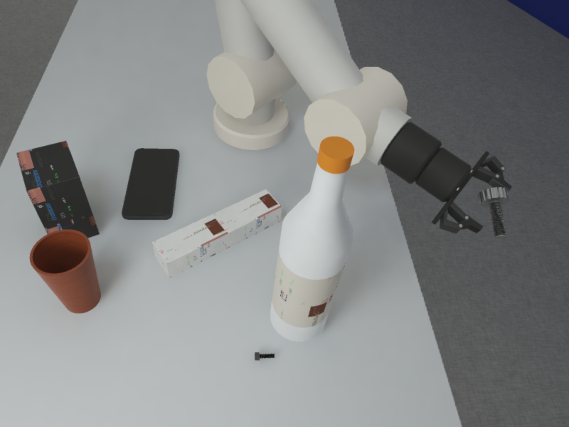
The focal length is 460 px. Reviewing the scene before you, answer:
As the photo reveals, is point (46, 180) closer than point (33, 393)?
No

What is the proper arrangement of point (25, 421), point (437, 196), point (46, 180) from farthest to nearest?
point (437, 196) > point (46, 180) > point (25, 421)

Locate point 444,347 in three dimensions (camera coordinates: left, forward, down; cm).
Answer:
(-47.7, 136.8, 39.9)

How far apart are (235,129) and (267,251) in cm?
24.6

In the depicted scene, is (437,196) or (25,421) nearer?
(25,421)

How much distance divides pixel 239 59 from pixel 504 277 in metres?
1.254

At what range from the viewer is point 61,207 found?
0.610 m

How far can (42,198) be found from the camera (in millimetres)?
585

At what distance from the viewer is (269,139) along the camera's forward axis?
81.7 cm

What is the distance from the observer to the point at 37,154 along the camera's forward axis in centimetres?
60.8

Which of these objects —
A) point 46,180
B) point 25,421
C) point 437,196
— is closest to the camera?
point 25,421

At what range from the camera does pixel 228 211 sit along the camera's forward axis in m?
0.683

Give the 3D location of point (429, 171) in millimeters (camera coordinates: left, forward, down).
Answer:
(-198, 629, -57)

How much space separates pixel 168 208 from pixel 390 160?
1.125ft

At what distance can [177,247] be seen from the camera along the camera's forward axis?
2.077 feet

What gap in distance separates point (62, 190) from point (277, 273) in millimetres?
301

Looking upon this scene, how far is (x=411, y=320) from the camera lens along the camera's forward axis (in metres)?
0.634

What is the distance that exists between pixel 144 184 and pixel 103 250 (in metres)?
0.131

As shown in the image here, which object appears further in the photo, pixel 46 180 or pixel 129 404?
pixel 46 180

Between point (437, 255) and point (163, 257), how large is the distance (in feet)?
3.919

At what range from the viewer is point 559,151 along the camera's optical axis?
79.88 inches

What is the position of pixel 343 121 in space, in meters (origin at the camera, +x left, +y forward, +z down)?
(-0.081, 0.630, -0.126)

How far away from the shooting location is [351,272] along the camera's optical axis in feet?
2.222
